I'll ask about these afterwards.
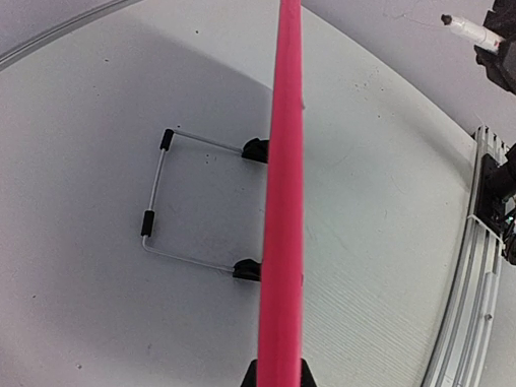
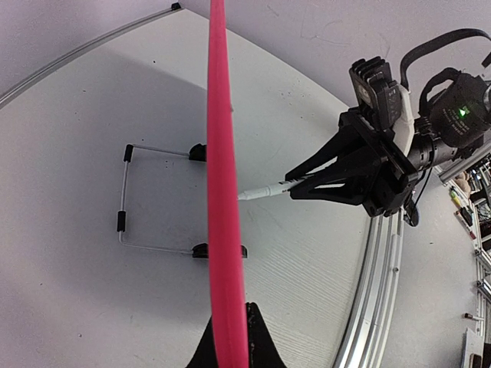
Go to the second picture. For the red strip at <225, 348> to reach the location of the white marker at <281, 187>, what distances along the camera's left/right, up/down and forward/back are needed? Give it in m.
right by 0.040, up by 0.033, forward by 0.168
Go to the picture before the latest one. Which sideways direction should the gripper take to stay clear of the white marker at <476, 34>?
left
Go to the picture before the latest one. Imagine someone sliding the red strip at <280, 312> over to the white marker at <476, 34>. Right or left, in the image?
right
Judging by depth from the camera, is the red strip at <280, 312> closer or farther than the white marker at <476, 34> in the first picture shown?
closer
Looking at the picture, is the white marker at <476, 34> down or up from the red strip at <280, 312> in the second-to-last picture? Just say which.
up
